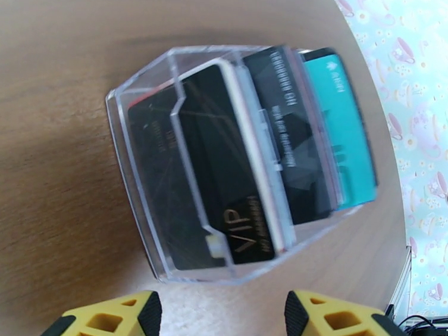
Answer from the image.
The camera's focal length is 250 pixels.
If you traced a finger across the picture starting from its right side, would it hit the teal card at [345, 130] after the credit cards at [238, 184]? No
Seen from the reverse side of a transparent slide of this photo, which side of the credit cards at [238, 184] is the teal card at [345, 130] on: right or left? Left
